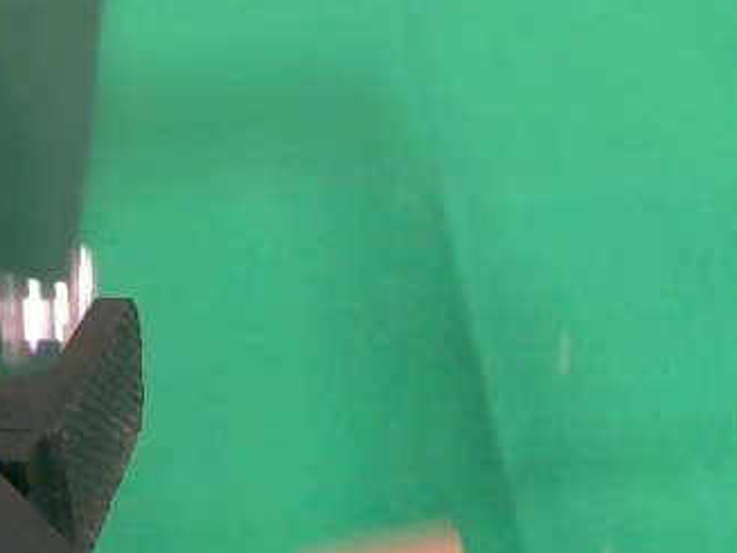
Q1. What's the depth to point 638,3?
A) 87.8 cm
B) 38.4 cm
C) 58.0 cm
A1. A)

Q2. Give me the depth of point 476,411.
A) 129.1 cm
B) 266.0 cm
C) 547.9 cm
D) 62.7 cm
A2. D)

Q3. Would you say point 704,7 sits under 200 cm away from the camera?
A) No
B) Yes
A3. B)

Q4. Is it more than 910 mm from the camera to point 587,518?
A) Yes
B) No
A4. B)

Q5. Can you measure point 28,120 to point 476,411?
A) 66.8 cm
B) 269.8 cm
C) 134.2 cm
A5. C)

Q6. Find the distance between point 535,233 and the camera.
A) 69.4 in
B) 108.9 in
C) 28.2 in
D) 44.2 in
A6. C)

